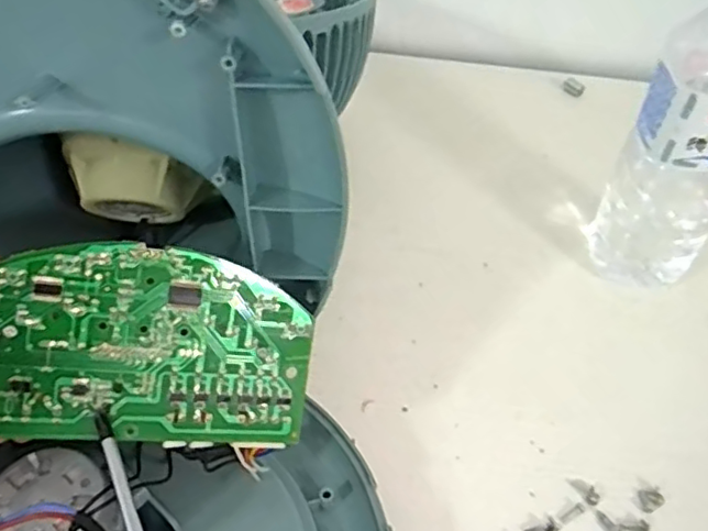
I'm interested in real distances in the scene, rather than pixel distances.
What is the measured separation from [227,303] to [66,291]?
0.207ft

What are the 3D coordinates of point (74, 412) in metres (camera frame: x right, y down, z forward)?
(-0.112, 0.059, 0.262)

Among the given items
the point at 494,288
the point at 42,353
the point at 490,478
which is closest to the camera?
the point at 42,353

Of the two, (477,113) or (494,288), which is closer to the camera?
(494,288)

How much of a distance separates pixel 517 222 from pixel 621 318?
0.336ft

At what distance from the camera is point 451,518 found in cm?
33.2

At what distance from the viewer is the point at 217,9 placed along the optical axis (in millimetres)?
244

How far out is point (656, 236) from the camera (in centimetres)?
42.3

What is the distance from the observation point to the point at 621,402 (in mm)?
382

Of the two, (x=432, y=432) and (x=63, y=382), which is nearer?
(x=63, y=382)

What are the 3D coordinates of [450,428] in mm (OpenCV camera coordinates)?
(54, 92, 366)

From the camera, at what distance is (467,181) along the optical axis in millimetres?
506

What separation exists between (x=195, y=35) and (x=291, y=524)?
22.0 cm

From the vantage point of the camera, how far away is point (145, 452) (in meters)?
0.324

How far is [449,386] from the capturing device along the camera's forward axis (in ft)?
1.260

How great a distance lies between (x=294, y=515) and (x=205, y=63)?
0.682ft

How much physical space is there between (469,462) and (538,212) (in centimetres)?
21.4

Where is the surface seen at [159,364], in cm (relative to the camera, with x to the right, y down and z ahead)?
(-8.1, 4.1, 27.2)

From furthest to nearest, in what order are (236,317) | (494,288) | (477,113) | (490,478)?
(477,113)
(494,288)
(490,478)
(236,317)

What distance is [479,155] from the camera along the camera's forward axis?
1.734 feet

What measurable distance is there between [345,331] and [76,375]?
182 millimetres

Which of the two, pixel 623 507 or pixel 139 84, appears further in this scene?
pixel 623 507

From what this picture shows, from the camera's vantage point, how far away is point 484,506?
13.25 inches
